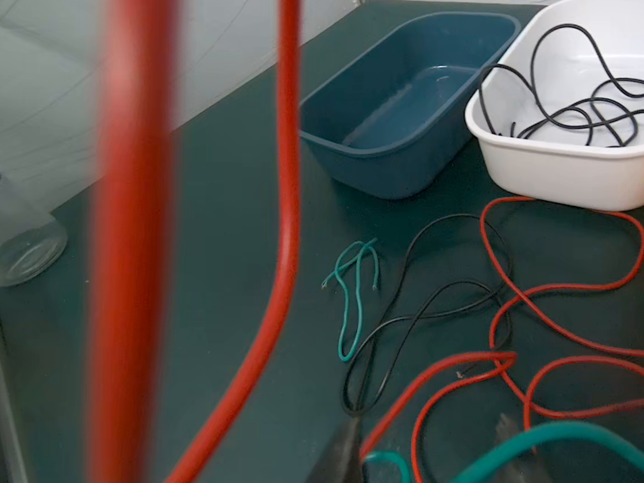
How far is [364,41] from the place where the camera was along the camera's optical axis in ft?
2.125

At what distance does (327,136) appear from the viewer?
437 millimetres

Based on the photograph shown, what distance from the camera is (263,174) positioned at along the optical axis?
1.588 feet

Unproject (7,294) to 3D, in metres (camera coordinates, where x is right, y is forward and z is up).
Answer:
(-0.322, 0.522, -0.051)

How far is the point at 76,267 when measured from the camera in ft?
1.660

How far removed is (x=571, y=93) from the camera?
1.120ft

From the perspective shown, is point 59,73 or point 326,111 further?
point 59,73

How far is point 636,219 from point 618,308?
70mm

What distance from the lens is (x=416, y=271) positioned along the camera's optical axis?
0.972 ft

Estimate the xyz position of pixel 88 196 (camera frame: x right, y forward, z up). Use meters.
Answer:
(-0.301, 0.620, 0.060)

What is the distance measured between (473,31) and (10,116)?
1.940 ft

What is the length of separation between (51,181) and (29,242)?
170mm

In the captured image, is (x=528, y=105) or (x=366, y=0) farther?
(x=366, y=0)

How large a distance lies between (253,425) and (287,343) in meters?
0.055

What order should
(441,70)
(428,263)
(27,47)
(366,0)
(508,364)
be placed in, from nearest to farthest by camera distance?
(508,364) < (428,263) < (441,70) < (27,47) < (366,0)

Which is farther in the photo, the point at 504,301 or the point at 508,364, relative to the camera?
the point at 504,301

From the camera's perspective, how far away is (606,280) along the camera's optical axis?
220mm

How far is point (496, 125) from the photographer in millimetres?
325

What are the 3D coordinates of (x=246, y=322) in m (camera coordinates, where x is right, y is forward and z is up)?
(-0.055, 0.342, -0.060)

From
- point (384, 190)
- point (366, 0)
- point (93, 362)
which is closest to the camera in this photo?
point (384, 190)

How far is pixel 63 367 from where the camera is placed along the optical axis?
0.403 metres

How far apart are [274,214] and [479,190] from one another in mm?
210

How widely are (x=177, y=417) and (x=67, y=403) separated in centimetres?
11.1
